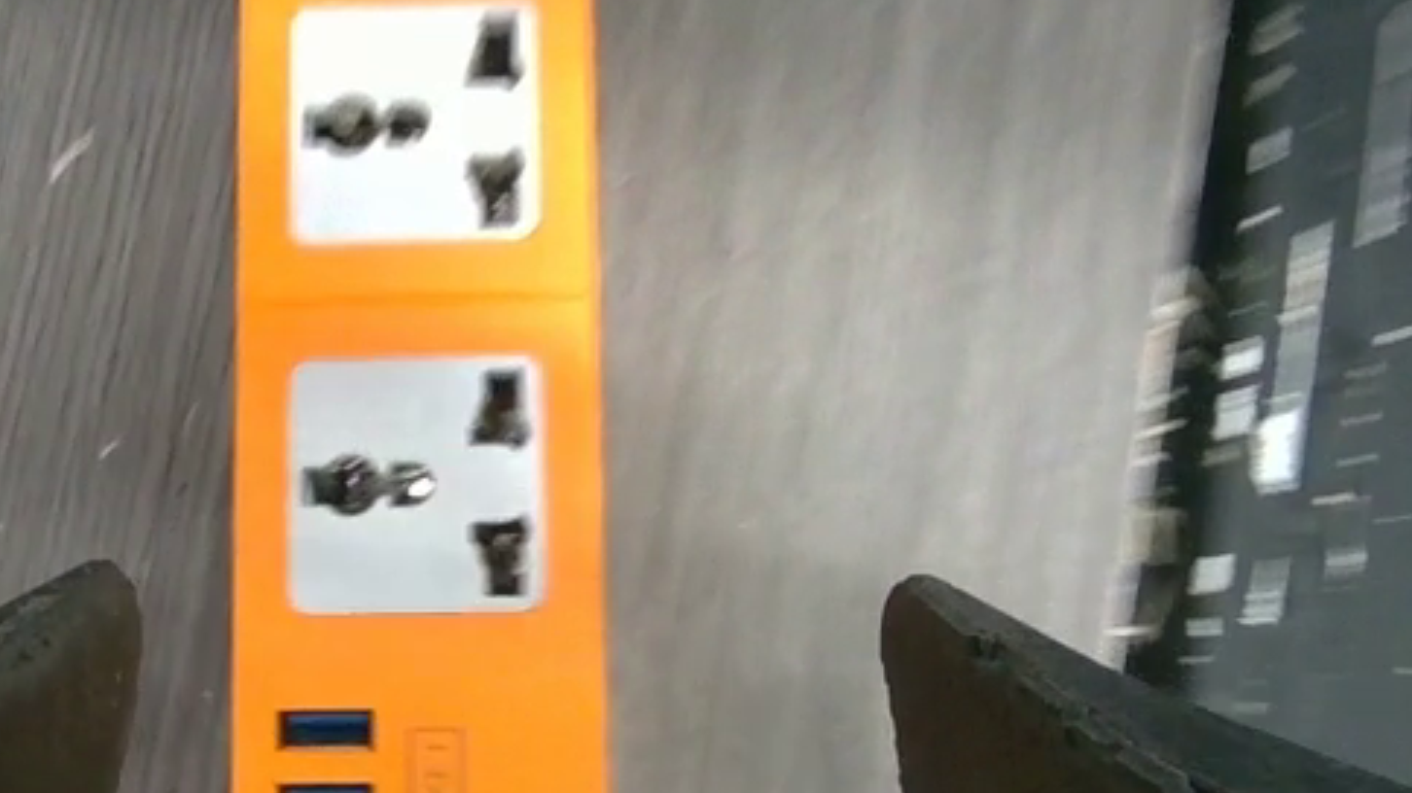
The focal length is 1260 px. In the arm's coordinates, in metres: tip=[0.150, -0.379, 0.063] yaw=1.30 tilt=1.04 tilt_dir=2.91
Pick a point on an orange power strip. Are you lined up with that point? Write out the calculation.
Orange power strip: pixel (418, 502)
Spot straight below the gripper: (519, 607)
Error right in the image ≈ -0.013 m
Error up in the image ≈ 0.014 m
Image right, in the arm's axes = (cos(yaw), sin(yaw)) = (cos(1.30), sin(1.30)) = (0.267, 0.964)
Image up, in the arm's axes = (-sin(yaw), cos(yaw)) = (-0.964, 0.267)
Move = error right × image right + error up × image up = -0.013 × (0.267, 0.964) + 0.014 × (-0.964, 0.267) = (-0.017, -0.009) m
Goal = tip + move = (0.150, -0.379) + (-0.017, -0.009) = (0.133, -0.388) m
Distance to move = √((-0.017)² + (-0.009)²) = 0.019 m
Lined up (within 0.02 m)? 0.019 < 0.02, so yes
